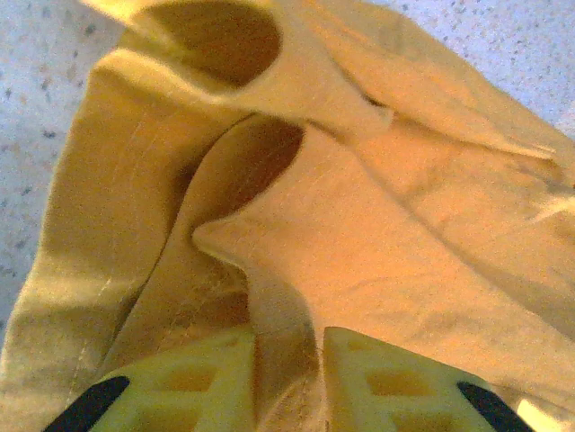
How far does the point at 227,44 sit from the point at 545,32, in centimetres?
27.0 centimetres
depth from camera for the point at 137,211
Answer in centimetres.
8.7 centimetres
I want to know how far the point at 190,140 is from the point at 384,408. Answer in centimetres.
7.8 centimetres
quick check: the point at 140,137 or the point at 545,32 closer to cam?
The point at 140,137
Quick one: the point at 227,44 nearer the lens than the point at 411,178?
Yes
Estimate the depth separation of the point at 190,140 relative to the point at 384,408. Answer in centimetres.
3.9 centimetres
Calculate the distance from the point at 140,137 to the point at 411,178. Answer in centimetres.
13.8 centimetres
